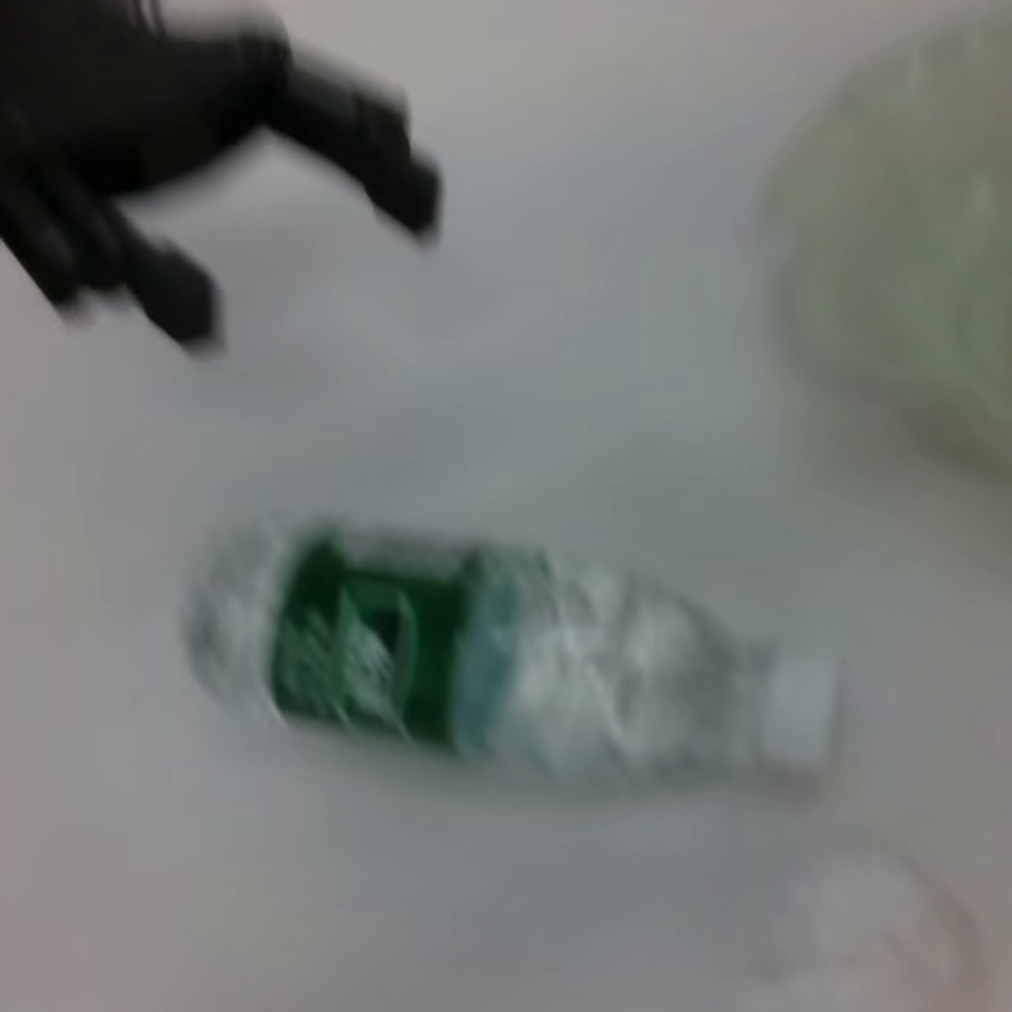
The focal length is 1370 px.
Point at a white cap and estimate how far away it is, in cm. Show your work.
Position in the image: (804, 684)
Endpoints: (792, 772), (806, 658)
Apparent size = sqrt((806 - 792)^2 + (772 - 658)^2) = 115 px
Real size ≈ 3.4 cm
Depth = focal length * real size / apparent size = 1370 * 3.4 / 115 = 40.5 cm
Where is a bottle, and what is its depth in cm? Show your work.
Position in the image: (539, 662)
Endpoints: (193, 593), (832, 722)
Apparent size = sqrt((832 - 193)^2 + (722 - 593)^2) = 652 px
Real size ≈ 18.5 cm
Depth = focal length * real size / apparent size = 1370 * 18.5 / 652 = 38.9 cm
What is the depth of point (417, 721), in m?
0.365
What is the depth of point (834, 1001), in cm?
34.2
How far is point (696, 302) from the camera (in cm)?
50.9
